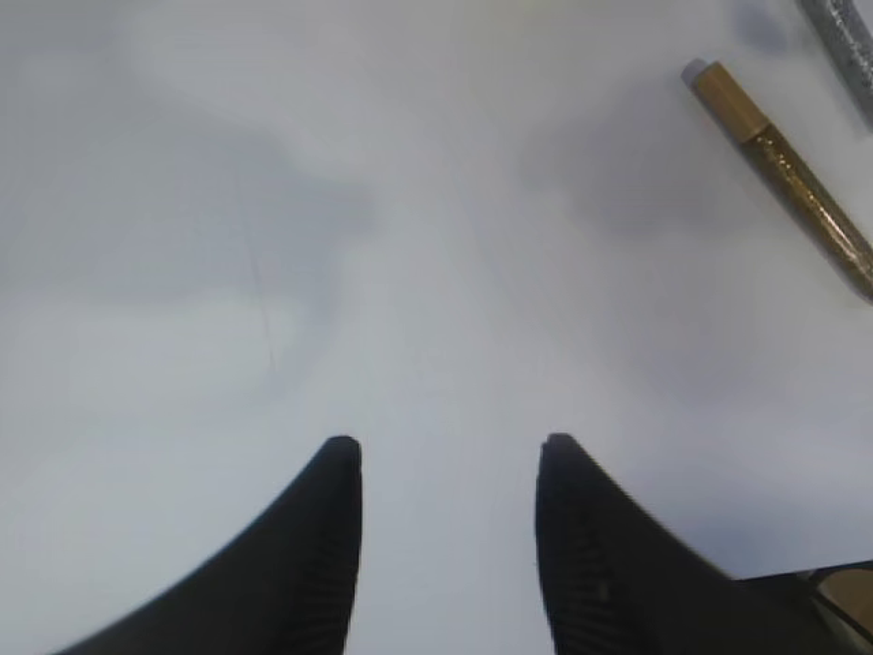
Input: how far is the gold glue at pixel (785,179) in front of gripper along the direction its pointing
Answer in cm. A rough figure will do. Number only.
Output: 16
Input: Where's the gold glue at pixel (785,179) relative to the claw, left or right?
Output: right
